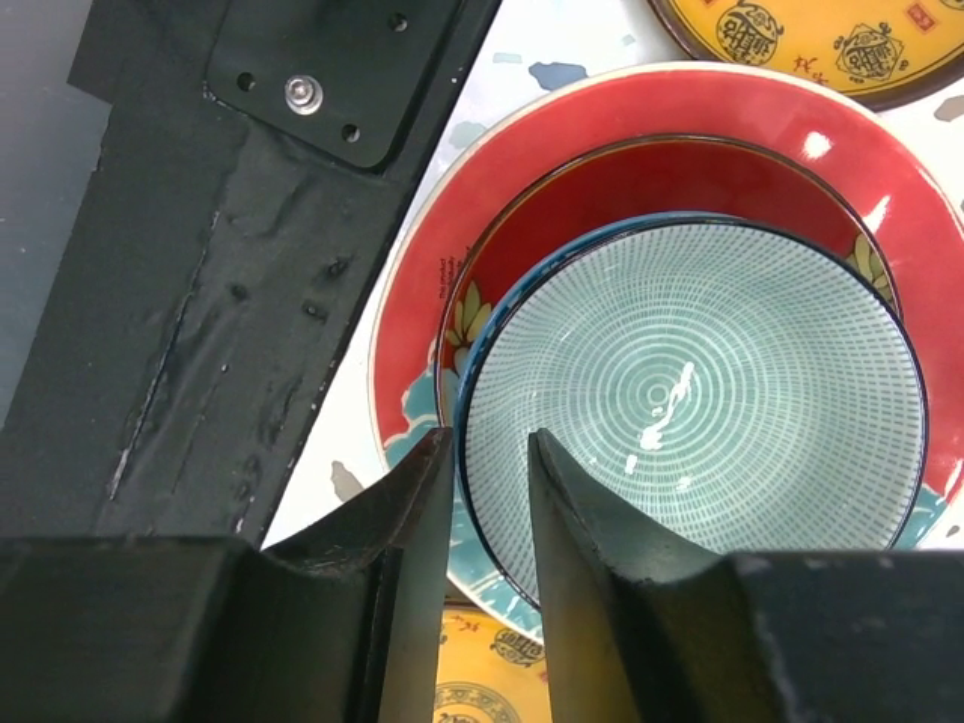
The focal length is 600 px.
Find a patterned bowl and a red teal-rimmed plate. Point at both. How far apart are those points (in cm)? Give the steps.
Patterned bowl: pixel (747, 405), depth ≈ 17.3 cm
Red teal-rimmed plate: pixel (788, 116), depth ≈ 18.9 cm
Gap in the image plane ≈ 9.4 cm
Depth gap = 18.9 - 17.3 = 1.6 cm
Distance = sqrt(gap in the image plane^2 + depth gap^2) = sqrt(9.4^2 + 1.6^2) = 9.5 cm
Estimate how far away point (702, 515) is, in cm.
17.8
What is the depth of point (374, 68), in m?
0.207
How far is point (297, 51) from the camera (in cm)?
20.6
